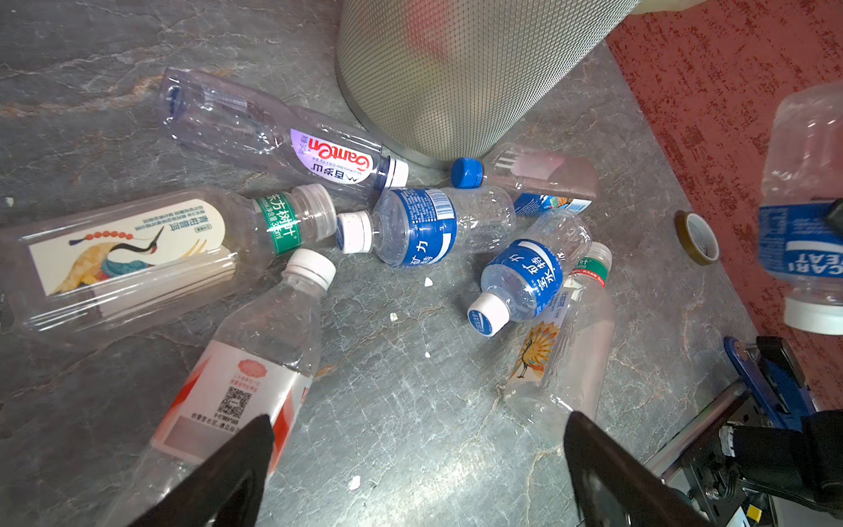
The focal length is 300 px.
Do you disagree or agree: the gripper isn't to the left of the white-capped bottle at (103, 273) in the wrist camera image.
agree
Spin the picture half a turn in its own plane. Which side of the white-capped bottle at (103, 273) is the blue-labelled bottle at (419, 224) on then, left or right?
left
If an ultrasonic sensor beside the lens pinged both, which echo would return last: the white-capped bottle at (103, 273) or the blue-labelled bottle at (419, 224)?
the blue-labelled bottle
